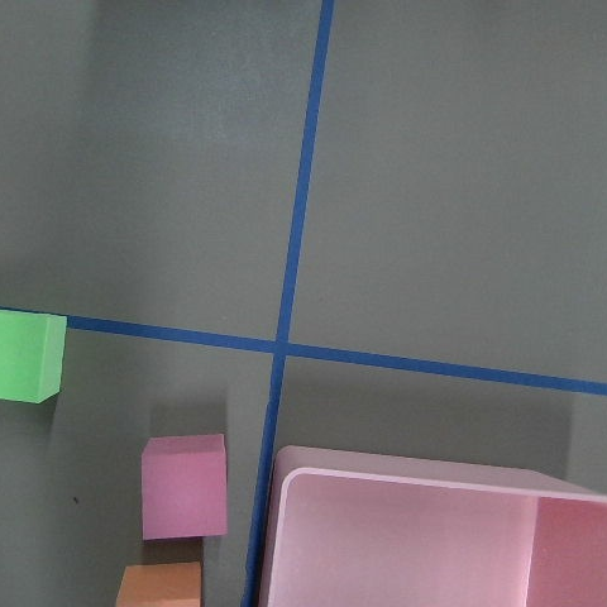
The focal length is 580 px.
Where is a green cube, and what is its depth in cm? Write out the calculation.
Pixel: (8, 350)
Edges: (5, 398), (14, 311)
Size in the image = √((14 - 5)² + (398 - 311)²) = 87 px
Actual size ≈ 6.1 cm
Depth = focal length · actual size / size in the image = 580 · 6.1 / 87 = 40.7 cm
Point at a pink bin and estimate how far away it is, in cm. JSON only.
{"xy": [371, 530], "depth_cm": 48.0}
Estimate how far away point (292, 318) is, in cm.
47.8
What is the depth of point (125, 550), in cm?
46.9
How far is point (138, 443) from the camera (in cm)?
47.1
